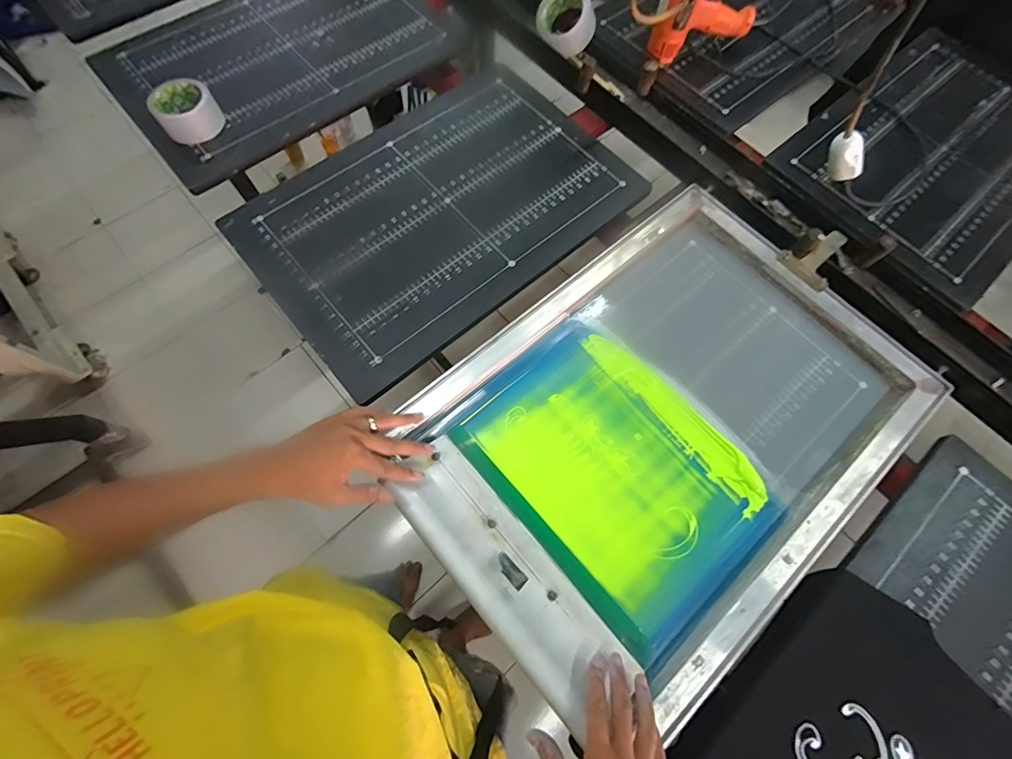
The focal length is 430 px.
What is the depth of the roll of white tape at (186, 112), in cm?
72.8
